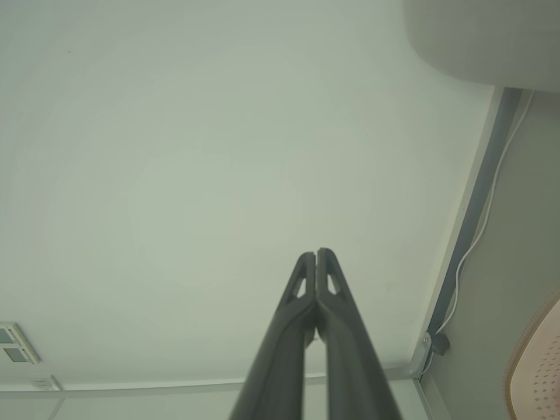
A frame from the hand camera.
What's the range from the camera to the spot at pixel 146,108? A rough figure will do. 24 in, roughly.
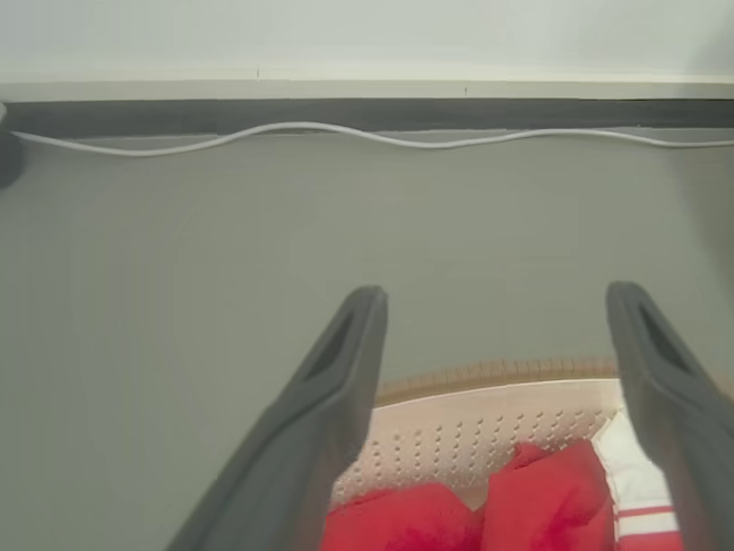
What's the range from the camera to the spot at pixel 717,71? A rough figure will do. 23 in, roughly.
